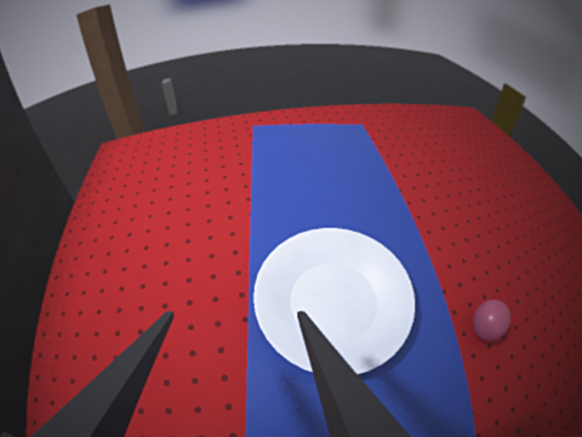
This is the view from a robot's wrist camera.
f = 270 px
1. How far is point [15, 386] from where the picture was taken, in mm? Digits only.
219
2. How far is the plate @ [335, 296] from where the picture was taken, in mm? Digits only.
265
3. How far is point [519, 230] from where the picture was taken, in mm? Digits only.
340
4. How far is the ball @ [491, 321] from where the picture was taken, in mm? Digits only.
209
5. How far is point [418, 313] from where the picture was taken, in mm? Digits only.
256
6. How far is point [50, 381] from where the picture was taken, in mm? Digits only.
170
